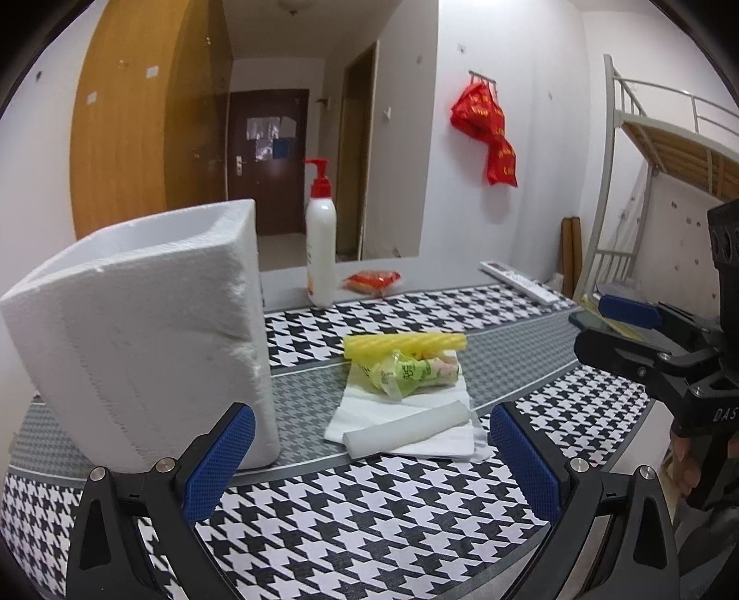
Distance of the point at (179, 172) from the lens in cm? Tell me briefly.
It's roughly 112.0 centimeters from the lens.
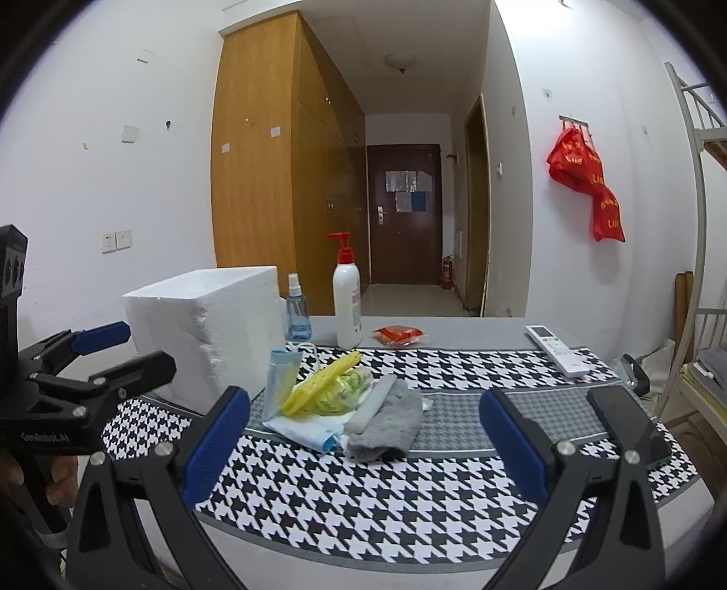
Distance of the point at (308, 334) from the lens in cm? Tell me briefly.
It's roughly 53.8 centimeters from the lens.
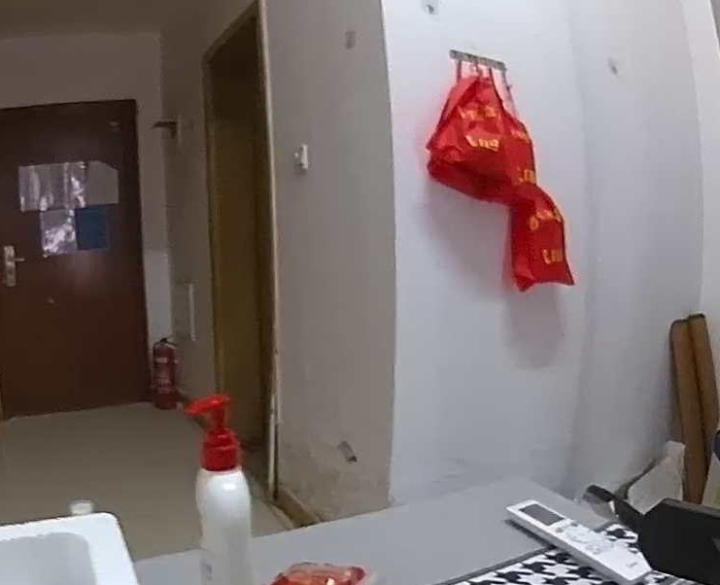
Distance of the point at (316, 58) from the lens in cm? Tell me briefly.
It's roughly 183.6 centimeters from the lens.
